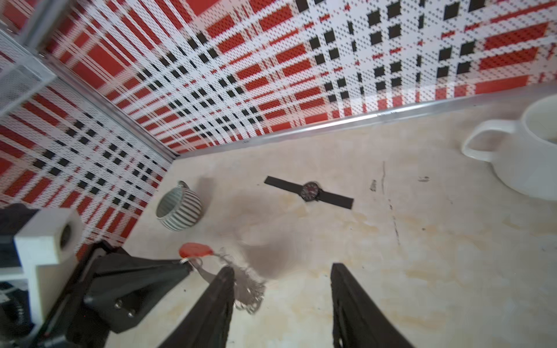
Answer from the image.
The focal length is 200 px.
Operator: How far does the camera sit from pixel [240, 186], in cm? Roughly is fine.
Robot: Approximately 52 centimetres
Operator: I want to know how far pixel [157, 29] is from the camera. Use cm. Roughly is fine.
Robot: Approximately 43 centimetres
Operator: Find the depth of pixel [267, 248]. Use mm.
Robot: Approximately 380 millimetres
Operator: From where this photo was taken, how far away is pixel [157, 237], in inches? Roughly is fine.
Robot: Approximately 22 inches
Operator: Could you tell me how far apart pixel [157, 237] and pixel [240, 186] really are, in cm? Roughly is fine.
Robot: Approximately 29 centimetres
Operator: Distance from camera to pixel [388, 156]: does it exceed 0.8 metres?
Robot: No
